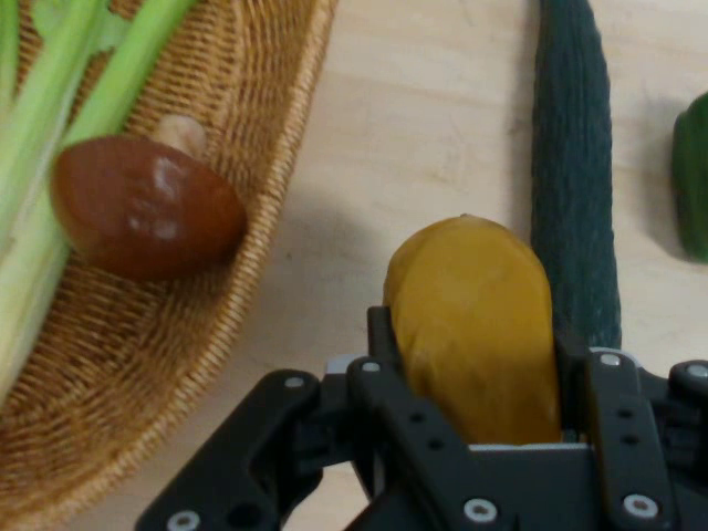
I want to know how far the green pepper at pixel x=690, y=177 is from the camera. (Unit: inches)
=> approximately 12.3 inches
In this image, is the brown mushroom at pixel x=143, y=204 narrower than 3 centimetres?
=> no
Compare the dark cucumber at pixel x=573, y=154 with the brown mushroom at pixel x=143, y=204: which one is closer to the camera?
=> the brown mushroom
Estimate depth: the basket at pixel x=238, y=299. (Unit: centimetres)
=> approximately 24.7 centimetres
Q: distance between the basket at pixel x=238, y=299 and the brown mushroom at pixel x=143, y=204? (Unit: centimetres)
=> approximately 4.9 centimetres
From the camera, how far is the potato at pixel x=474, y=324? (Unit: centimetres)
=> approximately 16.4 centimetres
